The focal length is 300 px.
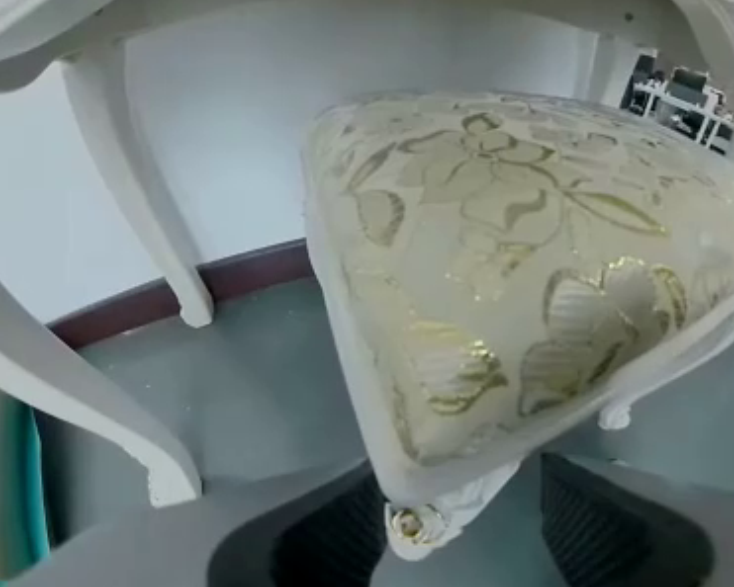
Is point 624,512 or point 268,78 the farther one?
point 268,78

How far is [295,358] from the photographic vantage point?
23.33 inches

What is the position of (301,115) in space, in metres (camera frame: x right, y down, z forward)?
(-0.127, -0.308, 0.506)

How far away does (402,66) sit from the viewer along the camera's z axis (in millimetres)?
464

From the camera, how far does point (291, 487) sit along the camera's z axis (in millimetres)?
70

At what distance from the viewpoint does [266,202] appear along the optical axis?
2.016 ft

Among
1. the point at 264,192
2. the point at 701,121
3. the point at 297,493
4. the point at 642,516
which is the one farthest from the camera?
the point at 701,121

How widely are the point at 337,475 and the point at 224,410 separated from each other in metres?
0.554

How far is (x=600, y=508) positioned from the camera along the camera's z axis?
4.5 cm

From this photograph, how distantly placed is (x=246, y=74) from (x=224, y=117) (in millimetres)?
80

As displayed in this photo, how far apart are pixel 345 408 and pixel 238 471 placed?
210 millimetres

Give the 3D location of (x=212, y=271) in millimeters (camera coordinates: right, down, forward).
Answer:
(-348, -51, 683)

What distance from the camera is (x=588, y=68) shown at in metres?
0.445

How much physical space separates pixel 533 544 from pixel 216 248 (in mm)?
789

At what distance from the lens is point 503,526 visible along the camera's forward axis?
313 millimetres

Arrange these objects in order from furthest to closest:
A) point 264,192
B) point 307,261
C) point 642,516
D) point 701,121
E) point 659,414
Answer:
point 701,121 > point 307,261 > point 264,192 > point 659,414 > point 642,516

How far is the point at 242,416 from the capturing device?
20.69 inches

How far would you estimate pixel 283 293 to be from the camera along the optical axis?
28.48 inches

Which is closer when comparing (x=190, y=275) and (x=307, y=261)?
(x=190, y=275)

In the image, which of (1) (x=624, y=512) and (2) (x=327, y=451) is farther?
(2) (x=327, y=451)

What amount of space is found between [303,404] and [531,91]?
2.536 feet

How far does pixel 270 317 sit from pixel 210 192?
0.914 feet

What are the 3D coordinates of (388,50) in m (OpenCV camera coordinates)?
(0.010, -0.411, 0.442)
